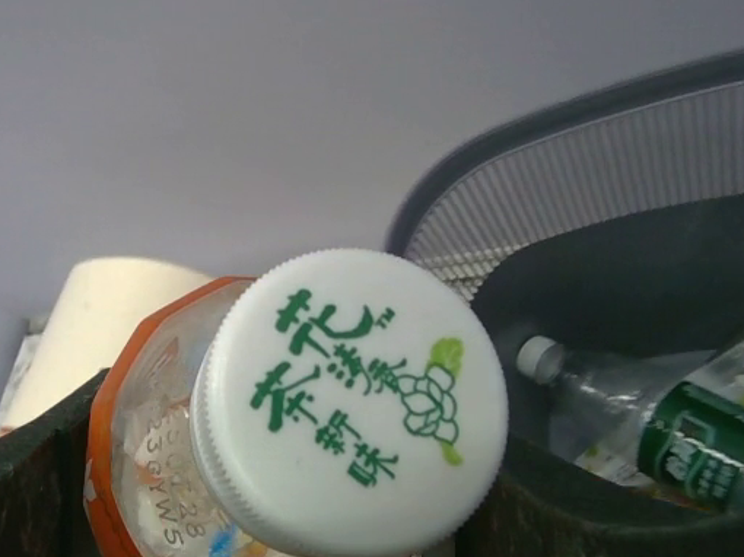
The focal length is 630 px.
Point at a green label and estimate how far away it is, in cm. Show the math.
Position in the image: (705, 435)
Endpoints: (680, 489), (727, 400)
Span in the image = √((727 - 680)² + (489 - 400)²) = 101 px
True span ≈ 6.0 cm
Depth = focal length · true span / span in the image = 630 · 6.0 / 101 = 37.4 cm
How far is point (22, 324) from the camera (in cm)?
109.6
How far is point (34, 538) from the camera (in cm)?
8.9
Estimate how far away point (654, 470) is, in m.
0.382
